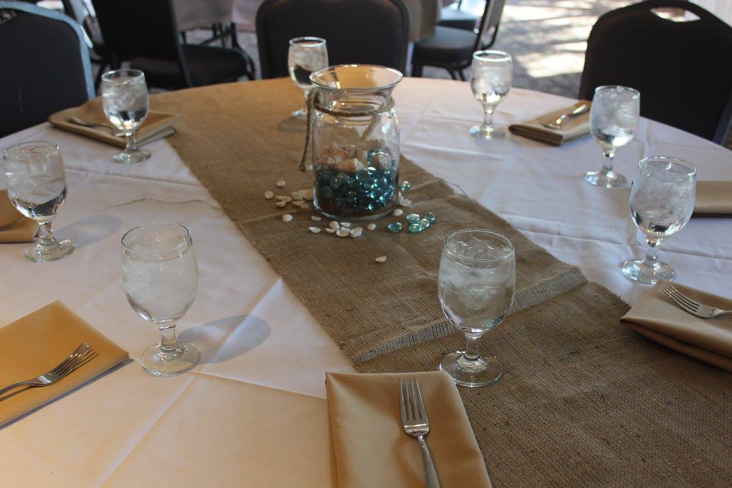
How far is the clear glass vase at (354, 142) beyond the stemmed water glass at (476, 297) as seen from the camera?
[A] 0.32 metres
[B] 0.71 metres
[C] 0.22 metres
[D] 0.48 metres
A
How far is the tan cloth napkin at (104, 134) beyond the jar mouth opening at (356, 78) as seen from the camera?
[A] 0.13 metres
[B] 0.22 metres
B
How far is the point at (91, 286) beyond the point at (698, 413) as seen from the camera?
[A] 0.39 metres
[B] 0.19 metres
B
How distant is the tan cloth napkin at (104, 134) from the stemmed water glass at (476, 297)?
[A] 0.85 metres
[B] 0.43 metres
A
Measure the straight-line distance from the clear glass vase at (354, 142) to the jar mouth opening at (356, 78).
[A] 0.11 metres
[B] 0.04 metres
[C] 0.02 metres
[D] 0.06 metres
A
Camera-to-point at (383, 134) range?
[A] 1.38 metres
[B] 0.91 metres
A
